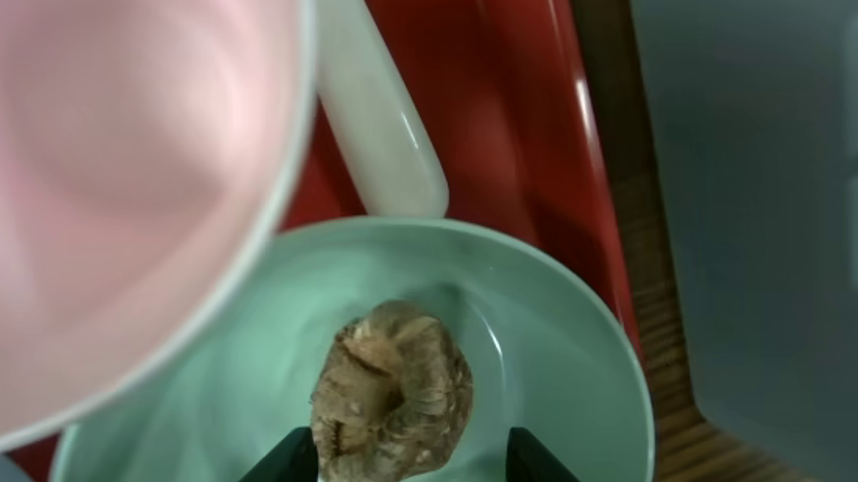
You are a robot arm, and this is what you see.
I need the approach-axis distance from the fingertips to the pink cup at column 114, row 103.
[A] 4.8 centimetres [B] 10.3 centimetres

[A]

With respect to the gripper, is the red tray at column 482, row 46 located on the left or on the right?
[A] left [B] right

[B]

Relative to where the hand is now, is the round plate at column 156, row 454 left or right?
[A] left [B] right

[A]

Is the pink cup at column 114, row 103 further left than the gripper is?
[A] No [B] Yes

[B]

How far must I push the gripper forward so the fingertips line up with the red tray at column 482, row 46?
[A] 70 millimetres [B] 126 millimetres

[A]

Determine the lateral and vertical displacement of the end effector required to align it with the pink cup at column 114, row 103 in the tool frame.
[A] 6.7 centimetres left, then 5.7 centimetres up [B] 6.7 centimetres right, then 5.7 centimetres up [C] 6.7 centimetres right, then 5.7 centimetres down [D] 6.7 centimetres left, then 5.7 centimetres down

[A]

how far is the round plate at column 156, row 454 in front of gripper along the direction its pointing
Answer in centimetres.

1.4 centimetres

